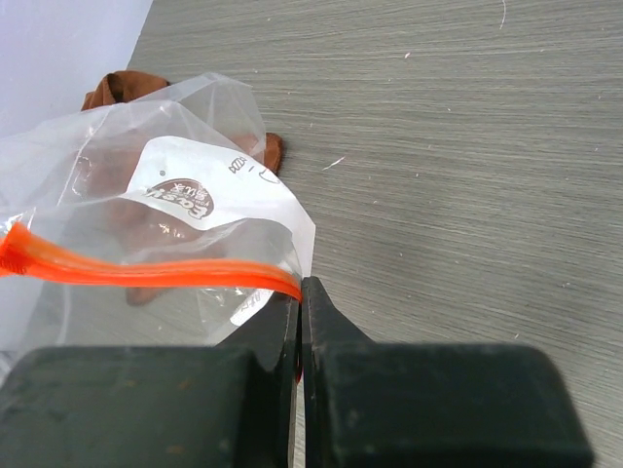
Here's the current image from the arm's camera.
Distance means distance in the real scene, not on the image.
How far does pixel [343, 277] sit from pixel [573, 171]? I get 193mm.
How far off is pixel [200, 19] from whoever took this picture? It's about 542mm away.
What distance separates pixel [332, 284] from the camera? Its depth is about 345mm.
